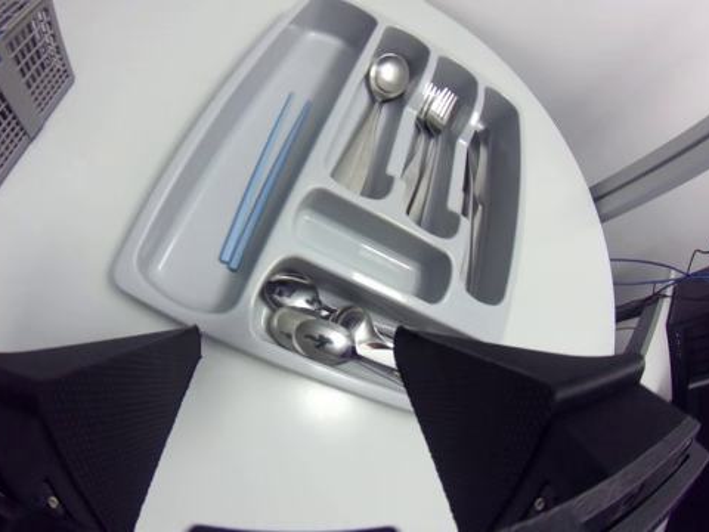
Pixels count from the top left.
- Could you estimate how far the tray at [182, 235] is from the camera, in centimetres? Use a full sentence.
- The depth of the tray at [182, 235] is 21.9cm.
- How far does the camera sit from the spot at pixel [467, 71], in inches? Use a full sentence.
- From the viewpoint of this photo, the spot at pixel [467, 71] is 12.8in away.
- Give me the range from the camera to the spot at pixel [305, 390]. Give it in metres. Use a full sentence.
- From the lens, the spot at pixel [305, 390] is about 0.230m away.
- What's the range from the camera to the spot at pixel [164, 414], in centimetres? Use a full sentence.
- The distance between the lens and the spot at pixel [164, 414] is 7.5cm.
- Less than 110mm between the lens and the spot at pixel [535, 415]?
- Yes.
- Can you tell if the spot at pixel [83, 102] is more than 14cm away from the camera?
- Yes.
